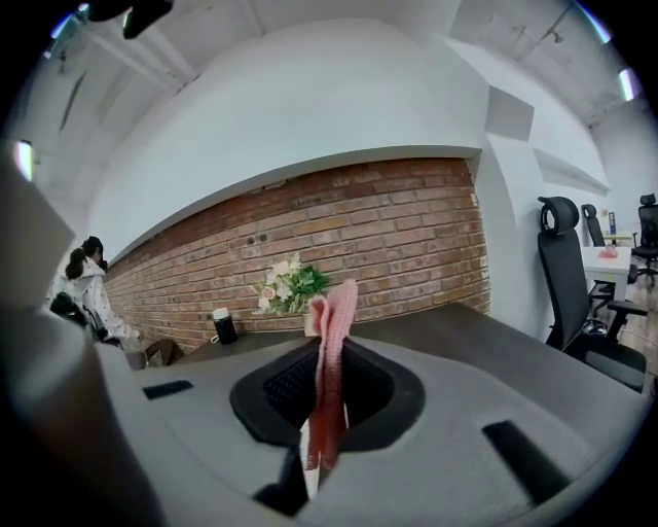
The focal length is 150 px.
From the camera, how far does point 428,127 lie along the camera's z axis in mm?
458

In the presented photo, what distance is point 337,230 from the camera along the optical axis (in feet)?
2.12

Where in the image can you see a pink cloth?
(334, 308)

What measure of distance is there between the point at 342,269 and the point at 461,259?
0.56 meters

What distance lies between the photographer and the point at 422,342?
1.312 ft

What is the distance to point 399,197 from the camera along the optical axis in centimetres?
61.7

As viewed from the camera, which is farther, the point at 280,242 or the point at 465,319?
the point at 280,242

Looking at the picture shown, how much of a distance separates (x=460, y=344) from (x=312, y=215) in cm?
70.0

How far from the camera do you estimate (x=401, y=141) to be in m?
0.47

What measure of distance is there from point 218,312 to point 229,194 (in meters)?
0.54

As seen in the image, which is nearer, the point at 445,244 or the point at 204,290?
the point at 445,244

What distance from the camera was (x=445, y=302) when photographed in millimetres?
604

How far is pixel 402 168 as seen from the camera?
61.0 cm

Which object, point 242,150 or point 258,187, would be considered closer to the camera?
point 242,150

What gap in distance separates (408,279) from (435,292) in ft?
0.49

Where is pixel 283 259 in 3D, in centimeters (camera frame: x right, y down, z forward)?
(-21.2, 0.4, 67.1)

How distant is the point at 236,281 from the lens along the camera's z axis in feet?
2.29

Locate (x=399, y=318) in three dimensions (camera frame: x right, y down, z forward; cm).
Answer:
(28.7, 25.0, 59.3)
